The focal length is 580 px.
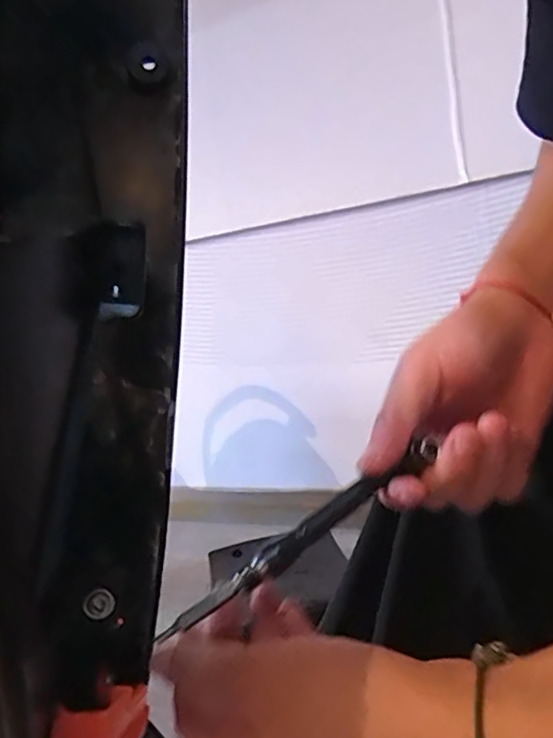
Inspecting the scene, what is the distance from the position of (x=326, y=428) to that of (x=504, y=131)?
2.206ft

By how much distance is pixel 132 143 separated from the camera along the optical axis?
23.8cm

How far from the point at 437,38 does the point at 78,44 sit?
3.652ft

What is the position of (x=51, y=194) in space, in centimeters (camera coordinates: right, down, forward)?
(-9.6, -7.4, 24.8)

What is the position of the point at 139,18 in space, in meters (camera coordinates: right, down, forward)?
(-0.056, -0.143, 0.238)

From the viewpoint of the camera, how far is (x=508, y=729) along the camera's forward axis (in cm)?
16.7

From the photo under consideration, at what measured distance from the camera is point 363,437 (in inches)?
49.91

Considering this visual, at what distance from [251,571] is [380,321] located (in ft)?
3.311

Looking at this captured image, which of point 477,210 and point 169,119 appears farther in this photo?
point 477,210

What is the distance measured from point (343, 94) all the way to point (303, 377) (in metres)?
0.584

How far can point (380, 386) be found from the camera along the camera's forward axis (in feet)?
4.086

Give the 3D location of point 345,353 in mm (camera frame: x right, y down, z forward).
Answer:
(145, -33, 1231)

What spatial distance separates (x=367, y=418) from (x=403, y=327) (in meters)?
0.209

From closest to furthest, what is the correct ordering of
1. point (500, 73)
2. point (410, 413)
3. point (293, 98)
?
1. point (410, 413)
2. point (500, 73)
3. point (293, 98)

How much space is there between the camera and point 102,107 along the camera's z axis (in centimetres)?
24.1

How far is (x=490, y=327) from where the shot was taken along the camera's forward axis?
0.283 meters

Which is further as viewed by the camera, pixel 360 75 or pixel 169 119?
pixel 360 75

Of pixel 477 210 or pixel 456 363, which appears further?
pixel 477 210

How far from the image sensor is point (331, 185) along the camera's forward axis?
4.040ft

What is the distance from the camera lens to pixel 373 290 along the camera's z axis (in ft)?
3.947

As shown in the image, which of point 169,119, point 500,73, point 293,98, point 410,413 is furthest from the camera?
point 293,98

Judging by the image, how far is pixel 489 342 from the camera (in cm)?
28.1

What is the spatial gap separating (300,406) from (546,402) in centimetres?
95.1
